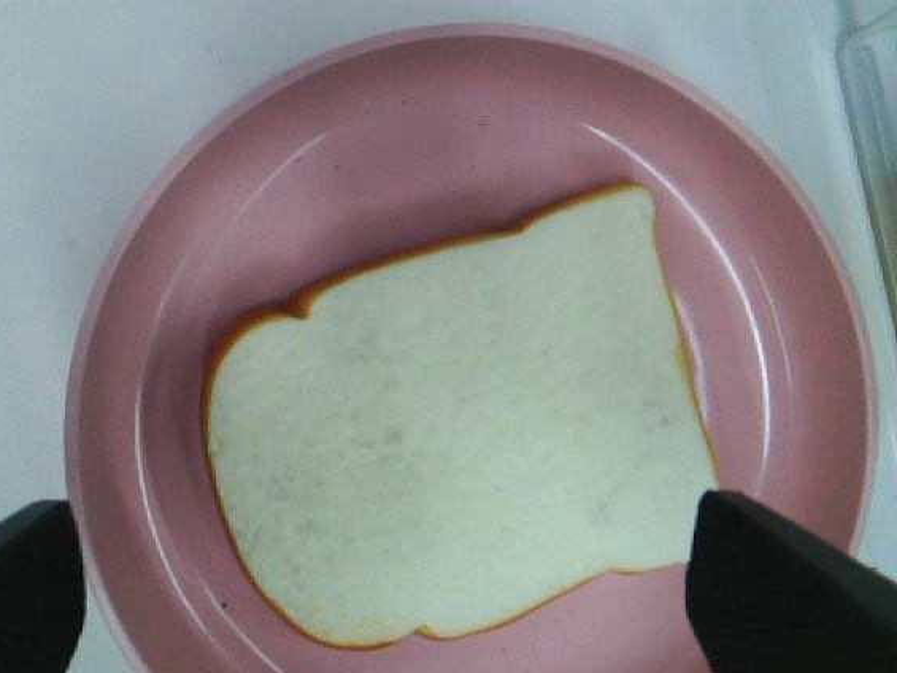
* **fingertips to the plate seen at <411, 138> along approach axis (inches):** 4.7
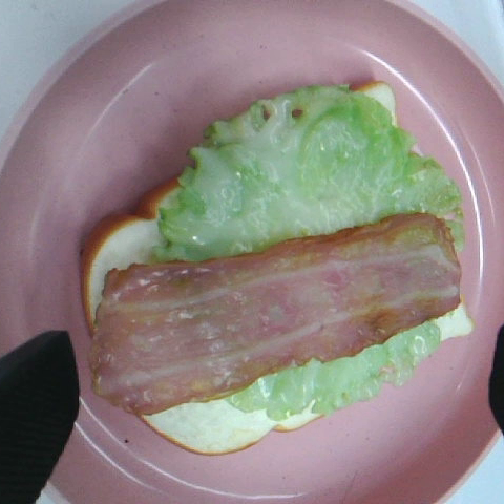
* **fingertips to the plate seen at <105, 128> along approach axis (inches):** 2.8
